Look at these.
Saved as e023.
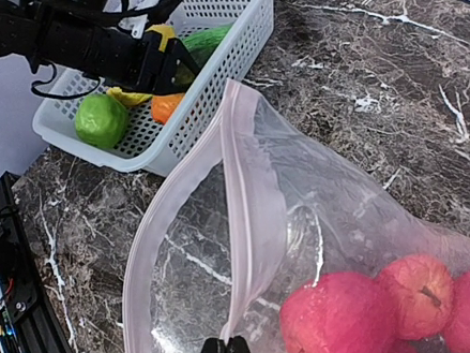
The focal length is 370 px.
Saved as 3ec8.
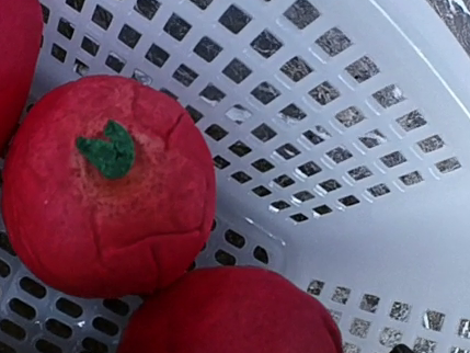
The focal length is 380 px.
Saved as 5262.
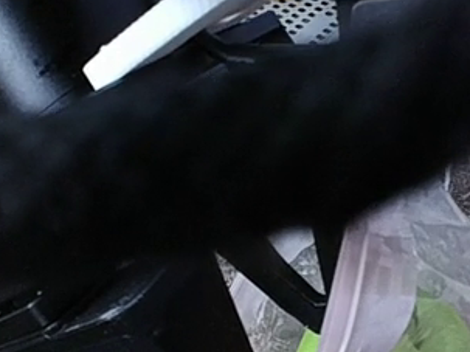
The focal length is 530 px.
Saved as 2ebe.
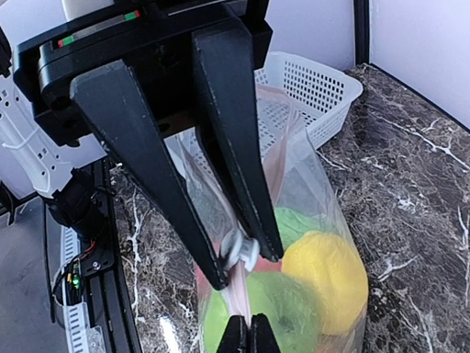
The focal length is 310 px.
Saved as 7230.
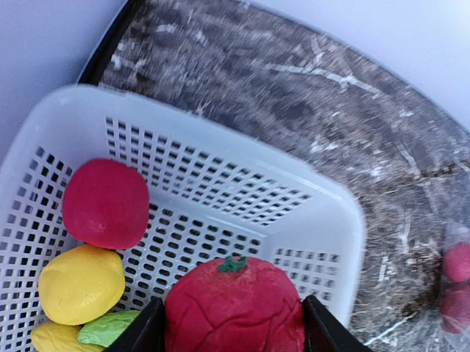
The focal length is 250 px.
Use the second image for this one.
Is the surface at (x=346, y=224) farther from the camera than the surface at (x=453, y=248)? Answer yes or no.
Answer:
yes
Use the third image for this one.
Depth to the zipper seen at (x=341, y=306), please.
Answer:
I'd estimate 12 cm.
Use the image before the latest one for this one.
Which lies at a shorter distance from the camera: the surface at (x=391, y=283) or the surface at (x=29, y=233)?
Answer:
That's the surface at (x=391, y=283).
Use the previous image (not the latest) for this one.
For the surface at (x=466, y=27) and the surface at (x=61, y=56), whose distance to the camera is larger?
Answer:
I think the surface at (x=466, y=27).
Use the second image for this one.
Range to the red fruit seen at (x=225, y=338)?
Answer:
Maybe 9 cm.
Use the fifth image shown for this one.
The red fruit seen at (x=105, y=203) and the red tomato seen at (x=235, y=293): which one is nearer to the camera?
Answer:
It looks like the red tomato is nearer.
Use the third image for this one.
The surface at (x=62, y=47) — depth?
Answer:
I'd say 10 cm.
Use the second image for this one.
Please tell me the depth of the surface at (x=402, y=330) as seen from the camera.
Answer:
Its depth is about 12 cm.
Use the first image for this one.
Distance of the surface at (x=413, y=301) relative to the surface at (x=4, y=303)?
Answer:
About 53 cm.
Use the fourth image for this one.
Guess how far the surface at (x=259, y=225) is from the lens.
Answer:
The depth is 10 cm.
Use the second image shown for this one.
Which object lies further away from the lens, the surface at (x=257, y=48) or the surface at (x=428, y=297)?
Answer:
The surface at (x=428, y=297) is further.
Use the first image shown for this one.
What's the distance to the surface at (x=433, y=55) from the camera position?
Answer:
That's 40 cm.
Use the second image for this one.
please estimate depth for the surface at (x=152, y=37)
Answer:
10 cm from the camera.
